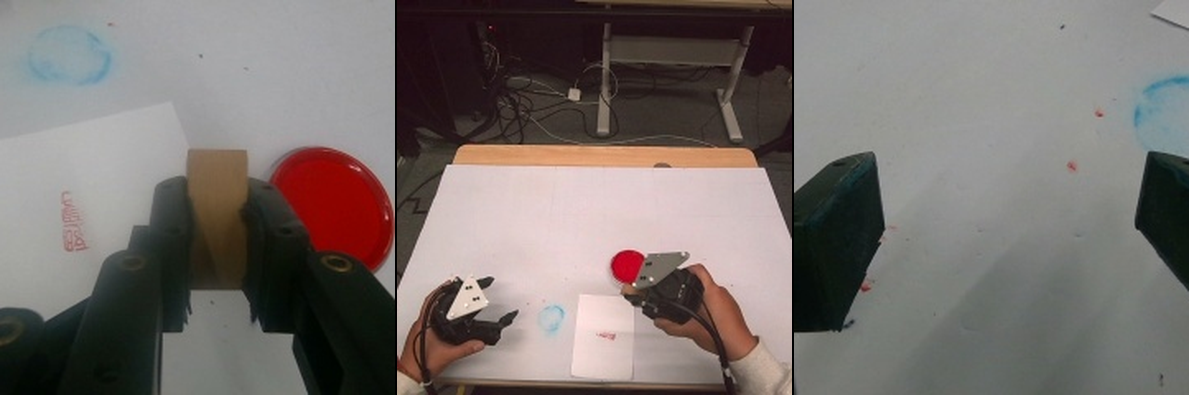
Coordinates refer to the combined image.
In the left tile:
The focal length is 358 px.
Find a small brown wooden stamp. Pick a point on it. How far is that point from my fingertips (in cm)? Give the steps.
Where the fingertips would meet: pixel (211, 225), depth ≈ 11.2 cm
Small brown wooden stamp: pixel (216, 216), depth ≈ 9.9 cm
Forward = object depth − fingertip depth = 9.9 − 11.2 = -1.3 cm
Right of the fingertips ≈ 0.0 cm
Down from the fingertips ≈ -0.3 cm
Distance = √(forward² + right² + down²) = √((-1.3)² + 0.0² + (-0.3)²) = 1.3 cm
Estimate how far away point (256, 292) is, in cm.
8.5
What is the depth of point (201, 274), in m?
0.099
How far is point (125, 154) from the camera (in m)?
0.201
